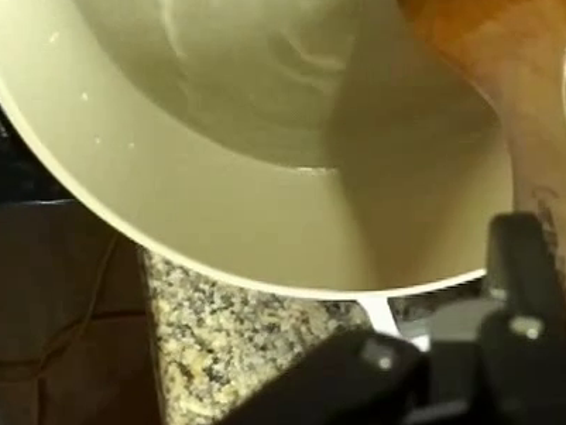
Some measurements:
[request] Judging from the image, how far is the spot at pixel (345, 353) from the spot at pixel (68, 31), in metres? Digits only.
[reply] 0.298
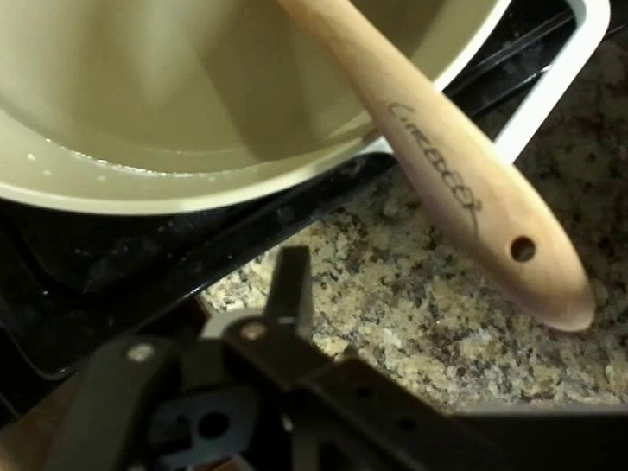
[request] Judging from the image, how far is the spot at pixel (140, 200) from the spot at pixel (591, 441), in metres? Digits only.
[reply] 0.136
